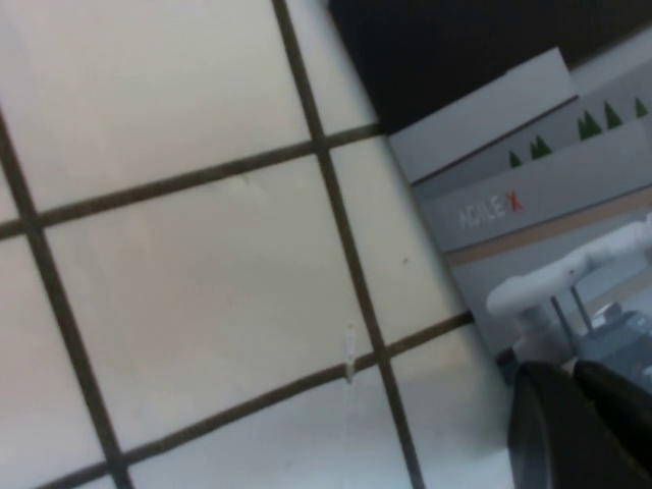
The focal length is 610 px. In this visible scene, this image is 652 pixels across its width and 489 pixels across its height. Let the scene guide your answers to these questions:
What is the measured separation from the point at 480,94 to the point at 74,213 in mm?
86

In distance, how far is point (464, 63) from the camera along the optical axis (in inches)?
5.18

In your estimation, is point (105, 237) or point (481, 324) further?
point (481, 324)

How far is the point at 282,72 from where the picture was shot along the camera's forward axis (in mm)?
126

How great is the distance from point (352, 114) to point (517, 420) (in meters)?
0.069

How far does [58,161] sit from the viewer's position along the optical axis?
113mm

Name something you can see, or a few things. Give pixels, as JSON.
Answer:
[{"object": "cover", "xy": [529, 194]}]

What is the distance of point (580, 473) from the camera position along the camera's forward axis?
7.6 cm

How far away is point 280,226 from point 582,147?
0.229ft

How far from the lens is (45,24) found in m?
0.112

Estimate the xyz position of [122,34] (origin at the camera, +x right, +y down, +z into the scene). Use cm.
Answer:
(-3.7, -4.1, 11.6)

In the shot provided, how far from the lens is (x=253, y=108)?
12.4cm

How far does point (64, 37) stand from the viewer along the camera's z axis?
113 millimetres

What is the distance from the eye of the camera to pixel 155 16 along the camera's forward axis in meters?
0.117

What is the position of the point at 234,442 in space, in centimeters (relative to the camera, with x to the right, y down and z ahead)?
(-1.8, 3.9, 12.6)

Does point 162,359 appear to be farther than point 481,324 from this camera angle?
No
